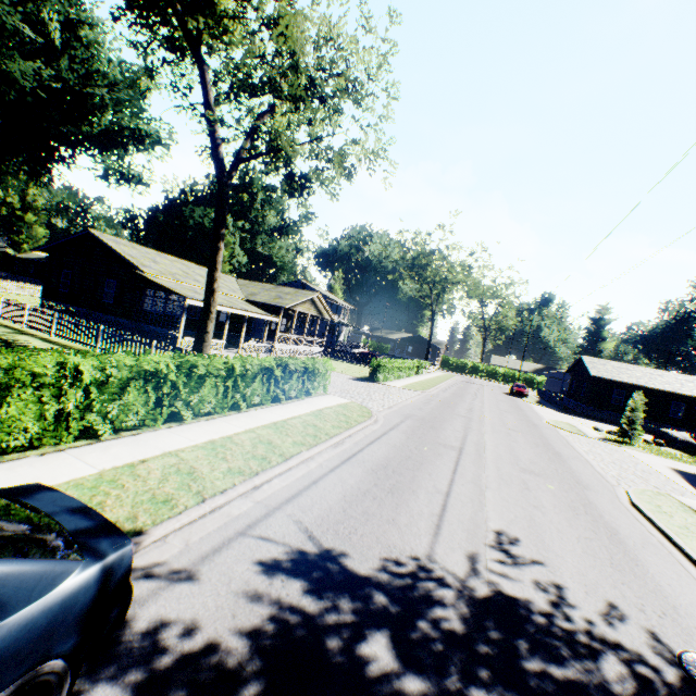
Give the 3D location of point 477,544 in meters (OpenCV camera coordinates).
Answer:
(2.45, 3.70, 6.55)

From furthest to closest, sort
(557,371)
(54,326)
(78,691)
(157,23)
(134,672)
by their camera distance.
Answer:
1. (557,371)
2. (54,326)
3. (157,23)
4. (134,672)
5. (78,691)

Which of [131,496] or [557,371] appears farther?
[557,371]

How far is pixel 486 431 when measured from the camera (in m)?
17.6

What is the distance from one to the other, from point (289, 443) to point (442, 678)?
21.1 feet

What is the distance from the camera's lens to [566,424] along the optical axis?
26125 mm

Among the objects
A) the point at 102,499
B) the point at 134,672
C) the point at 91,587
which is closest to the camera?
the point at 91,587

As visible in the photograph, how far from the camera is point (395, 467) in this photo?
31.9 feet

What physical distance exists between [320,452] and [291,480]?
2.07 m

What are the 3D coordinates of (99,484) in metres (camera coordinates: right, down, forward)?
(-4.07, 2.23, 5.70)

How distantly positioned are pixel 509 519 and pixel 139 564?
7.32 m

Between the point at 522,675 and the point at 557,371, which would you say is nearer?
the point at 522,675

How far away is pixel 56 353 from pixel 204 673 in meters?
5.96

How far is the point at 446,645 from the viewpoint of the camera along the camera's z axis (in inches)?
162

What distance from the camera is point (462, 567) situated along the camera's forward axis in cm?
573

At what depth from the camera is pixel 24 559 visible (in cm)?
241

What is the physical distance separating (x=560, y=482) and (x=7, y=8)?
4839 centimetres

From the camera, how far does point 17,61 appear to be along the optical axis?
30375mm

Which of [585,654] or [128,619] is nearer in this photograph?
[128,619]

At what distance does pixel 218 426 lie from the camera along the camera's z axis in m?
9.61

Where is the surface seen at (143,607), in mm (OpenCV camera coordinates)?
(-2232, 2824, 3789)

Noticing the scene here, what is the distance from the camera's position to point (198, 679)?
318cm

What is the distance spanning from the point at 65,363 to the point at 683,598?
40.6 feet
